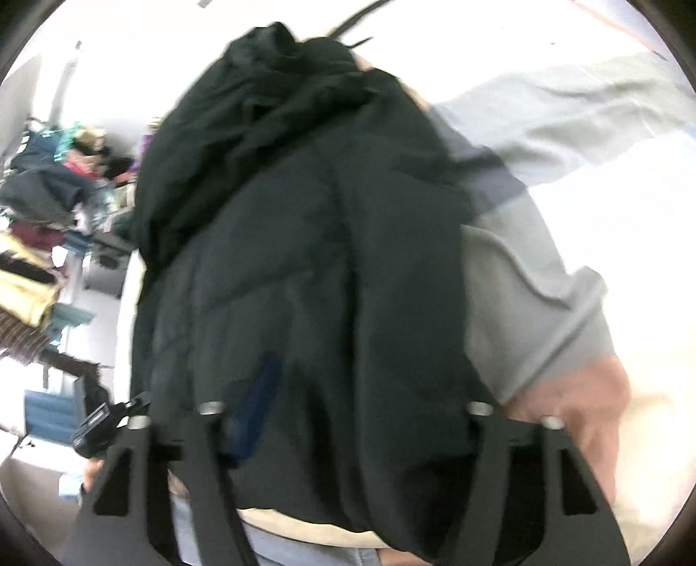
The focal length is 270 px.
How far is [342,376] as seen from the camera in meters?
0.128

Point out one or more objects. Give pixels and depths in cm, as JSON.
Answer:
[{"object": "jacket", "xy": [304, 261], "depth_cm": 16.6}]

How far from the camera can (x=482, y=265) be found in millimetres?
159

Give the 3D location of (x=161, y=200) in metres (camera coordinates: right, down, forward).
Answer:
(-0.235, -0.112, 0.273)

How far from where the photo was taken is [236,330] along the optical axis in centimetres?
17.6

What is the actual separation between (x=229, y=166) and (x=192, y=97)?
0.117m

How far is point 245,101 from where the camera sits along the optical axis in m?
0.219

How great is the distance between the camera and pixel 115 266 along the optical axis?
1.475m

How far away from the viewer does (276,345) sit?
0.153 metres

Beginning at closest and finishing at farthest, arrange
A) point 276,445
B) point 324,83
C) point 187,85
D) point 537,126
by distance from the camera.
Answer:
point 276,445, point 537,126, point 324,83, point 187,85

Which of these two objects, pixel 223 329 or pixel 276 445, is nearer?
pixel 276 445

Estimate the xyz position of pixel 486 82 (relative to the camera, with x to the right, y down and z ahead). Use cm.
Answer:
(14.3, -20.6, 18.0)

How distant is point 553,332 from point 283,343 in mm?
162

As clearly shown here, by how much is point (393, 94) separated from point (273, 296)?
19.2 cm

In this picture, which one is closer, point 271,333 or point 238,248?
point 271,333

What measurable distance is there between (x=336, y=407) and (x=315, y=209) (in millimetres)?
128

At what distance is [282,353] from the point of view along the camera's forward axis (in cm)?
14.8

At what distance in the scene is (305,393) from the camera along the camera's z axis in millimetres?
129
